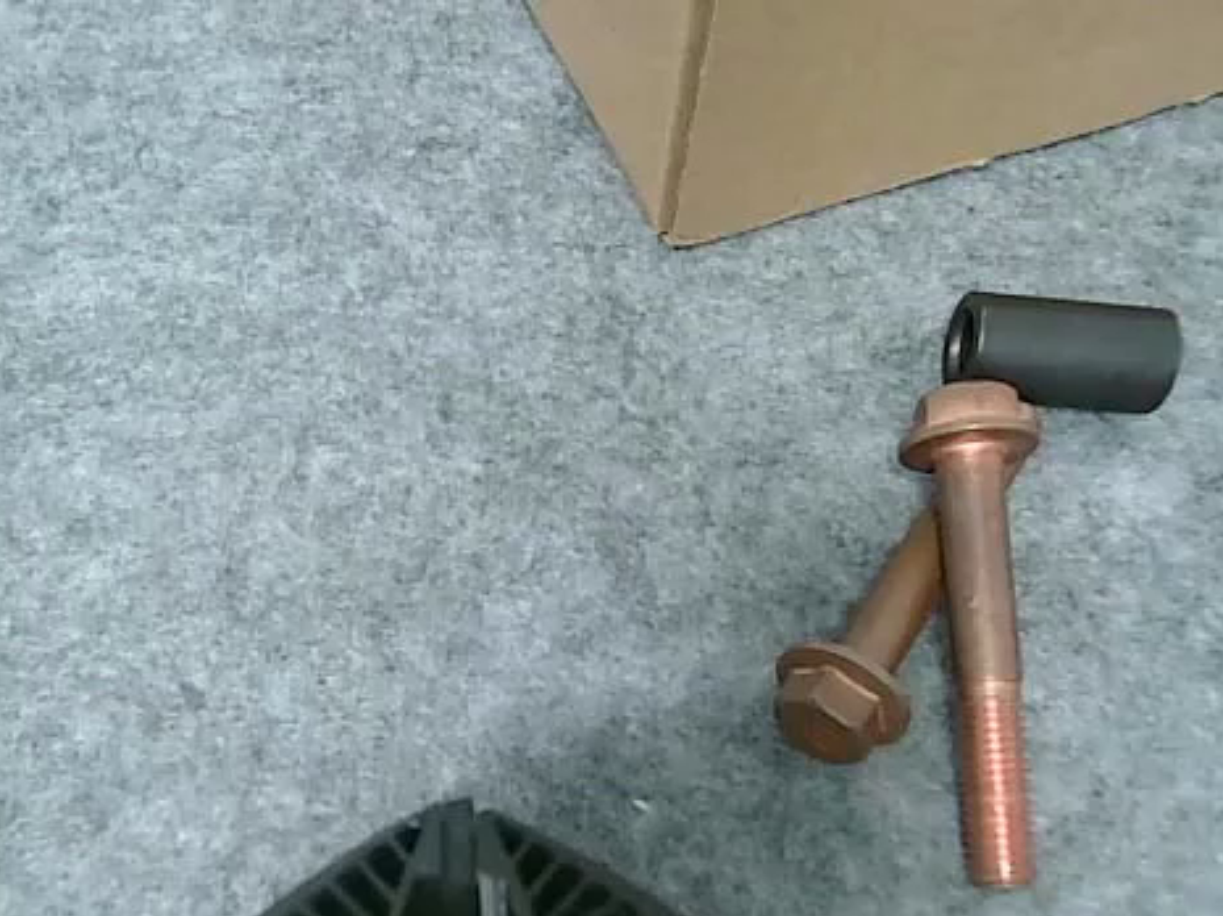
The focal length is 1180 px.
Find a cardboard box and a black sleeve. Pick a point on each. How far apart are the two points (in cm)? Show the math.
Cardboard box: pixel (895, 106), depth ≈ 19.8 cm
Black sleeve: pixel (1063, 354), depth ≈ 19.8 cm
Difference across the image ≈ 5.0 cm
Depth difference = 19.8 − 19.8 = 0.0 cm
Total distance = √(difference across the image² + depth difference²) = √(5.0² + 0.0²) = 5.0 cm
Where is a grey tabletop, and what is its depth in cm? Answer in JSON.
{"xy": [106, 475], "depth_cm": 19.6}
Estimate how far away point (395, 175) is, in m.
0.23
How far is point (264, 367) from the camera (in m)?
0.21
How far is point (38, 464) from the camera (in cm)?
19.6
